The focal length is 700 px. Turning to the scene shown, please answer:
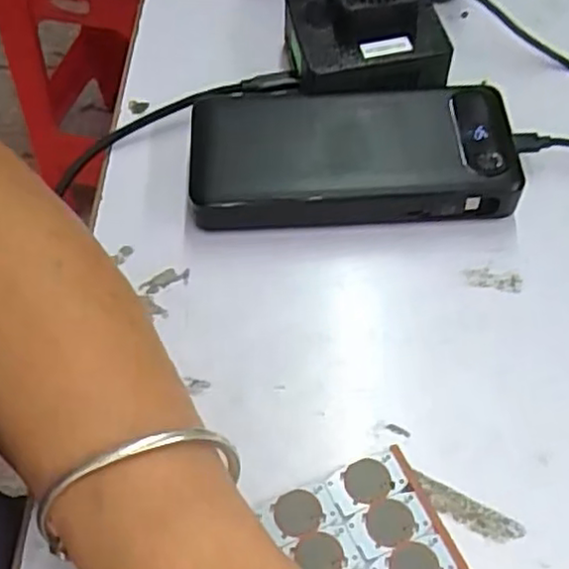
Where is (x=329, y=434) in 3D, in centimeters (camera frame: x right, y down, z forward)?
(1.9, 6.2, 28.5)

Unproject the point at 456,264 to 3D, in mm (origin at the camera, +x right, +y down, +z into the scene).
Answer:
(82, -9, 335)

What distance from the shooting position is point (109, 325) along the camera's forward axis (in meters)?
0.256

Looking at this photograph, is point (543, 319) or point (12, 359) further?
point (543, 319)

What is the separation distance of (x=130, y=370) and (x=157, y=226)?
7.05 inches

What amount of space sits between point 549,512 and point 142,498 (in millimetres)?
158

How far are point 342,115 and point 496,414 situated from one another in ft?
0.555

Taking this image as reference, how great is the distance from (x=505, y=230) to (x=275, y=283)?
11.7 cm

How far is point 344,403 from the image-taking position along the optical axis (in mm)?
294

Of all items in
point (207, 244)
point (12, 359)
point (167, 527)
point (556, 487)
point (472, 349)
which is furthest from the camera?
point (207, 244)

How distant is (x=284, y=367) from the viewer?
1.000 feet

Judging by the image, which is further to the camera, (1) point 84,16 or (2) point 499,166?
(1) point 84,16

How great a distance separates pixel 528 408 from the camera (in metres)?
0.295

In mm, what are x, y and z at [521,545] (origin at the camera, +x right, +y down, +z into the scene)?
(91, 99, 259)

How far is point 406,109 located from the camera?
1.200 ft

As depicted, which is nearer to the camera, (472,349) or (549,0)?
(472,349)

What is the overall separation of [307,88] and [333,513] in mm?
219

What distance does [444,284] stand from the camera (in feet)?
1.079

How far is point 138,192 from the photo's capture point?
0.398 m

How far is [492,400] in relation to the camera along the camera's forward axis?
0.297 meters

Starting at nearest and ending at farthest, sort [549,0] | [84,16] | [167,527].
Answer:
[167,527] < [549,0] < [84,16]

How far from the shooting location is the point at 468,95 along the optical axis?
37.1cm

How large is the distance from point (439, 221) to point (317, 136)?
73 mm
